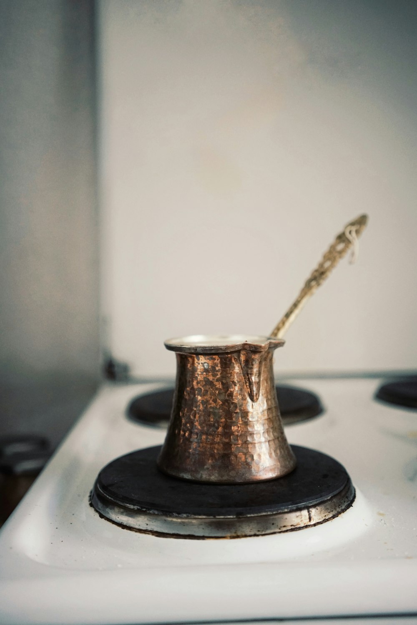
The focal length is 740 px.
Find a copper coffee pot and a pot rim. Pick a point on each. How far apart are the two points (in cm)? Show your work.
Copper coffee pot: pixel (236, 397), depth ≈ 46.4 cm
Pot rim: pixel (221, 343), depth ≈ 51.3 cm
Offset in the image plane ≈ 3.3 cm
Depth offset = 51.3 - 46.4 = 4.9 cm
Total distance = √(offset in the image plane² + depth offset²) = √(3.3² + 4.9²) = 5.9 cm
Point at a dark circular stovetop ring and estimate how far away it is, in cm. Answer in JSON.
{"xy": [220, 503], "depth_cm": 42.8}
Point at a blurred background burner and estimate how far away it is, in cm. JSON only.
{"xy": [162, 405], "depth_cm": 71.5}
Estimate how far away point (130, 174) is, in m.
0.930
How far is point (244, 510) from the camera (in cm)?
41.8
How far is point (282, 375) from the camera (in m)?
0.937
